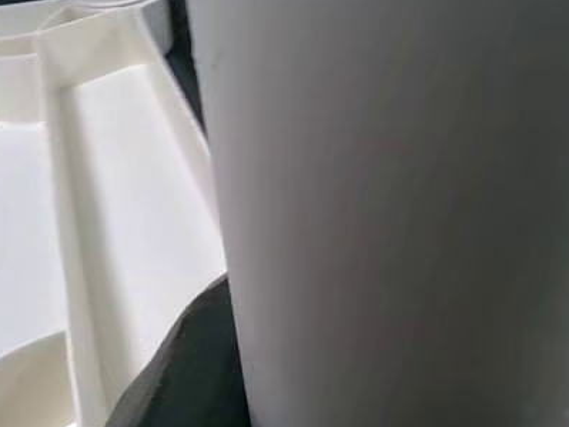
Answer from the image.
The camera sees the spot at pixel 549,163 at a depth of 4.6 centimeters.
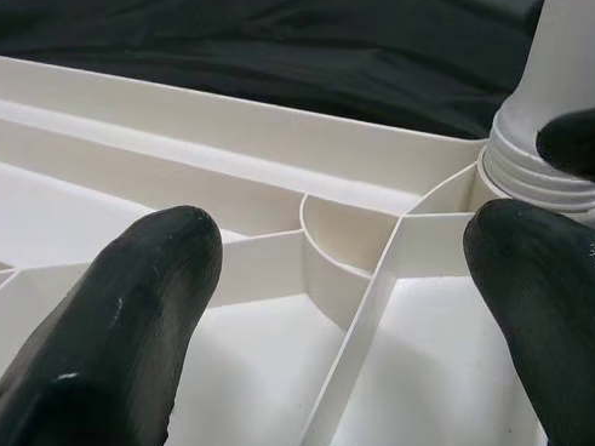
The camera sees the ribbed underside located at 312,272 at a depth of 17.0 centimeters.
